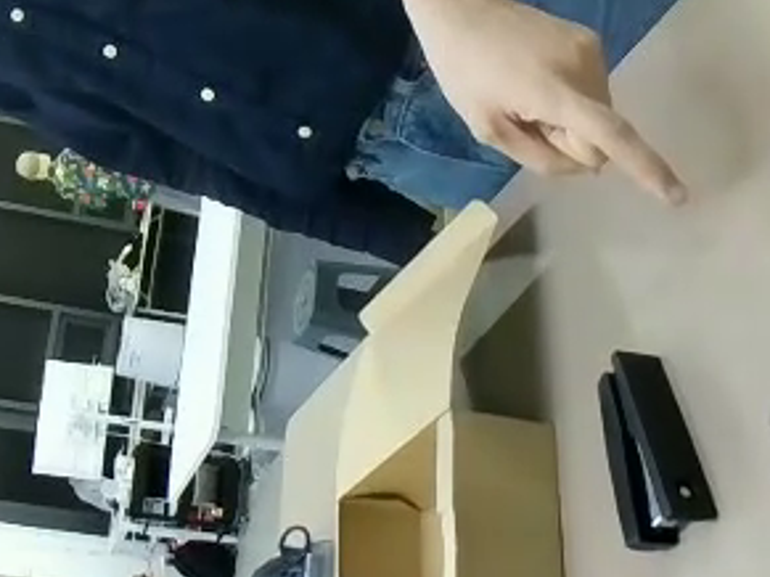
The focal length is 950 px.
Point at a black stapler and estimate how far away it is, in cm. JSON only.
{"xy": [662, 490], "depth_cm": 51.6}
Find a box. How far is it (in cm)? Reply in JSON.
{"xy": [480, 543], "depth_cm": 63.3}
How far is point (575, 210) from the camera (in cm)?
71.0
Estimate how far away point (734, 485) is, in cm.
50.3
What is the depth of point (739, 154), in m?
0.535
